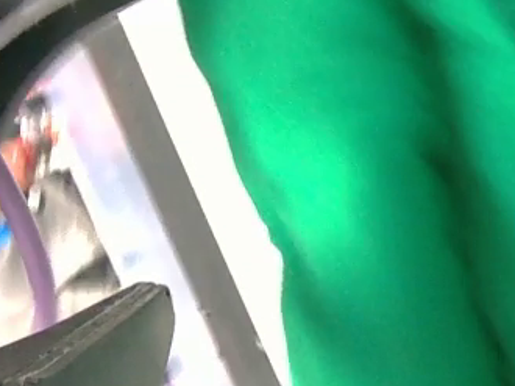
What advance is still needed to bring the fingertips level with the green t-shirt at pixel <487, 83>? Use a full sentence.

In the gripper's forward direction, the gap from the tips to the green t-shirt at pixel <487, 83> measures 2.0 centimeters.

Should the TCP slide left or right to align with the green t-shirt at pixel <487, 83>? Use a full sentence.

Relative to my fingers, the green t-shirt at pixel <487, 83> is on my right.

